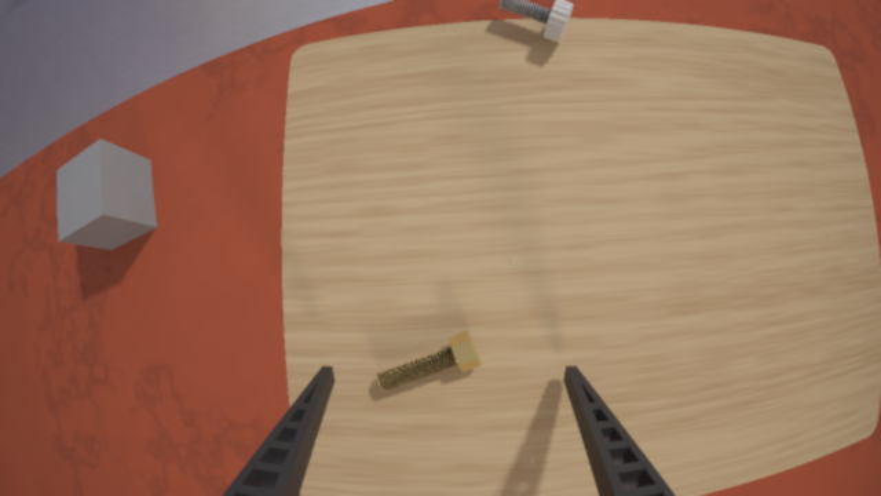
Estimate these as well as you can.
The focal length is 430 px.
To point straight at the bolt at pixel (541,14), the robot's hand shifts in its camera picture up.
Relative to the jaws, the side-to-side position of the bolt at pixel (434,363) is 0.6 centimeters to the left.
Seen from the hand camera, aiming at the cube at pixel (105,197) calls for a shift up.
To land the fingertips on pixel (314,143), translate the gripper 5.9 centimeters to the left, 7.7 centimeters up and 5.8 centimeters forward.
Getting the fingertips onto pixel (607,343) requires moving 6.3 centimeters to the right, 0.7 centimeters up and 1.0 centimeters forward.
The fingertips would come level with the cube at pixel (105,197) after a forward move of 2.0 centimeters.
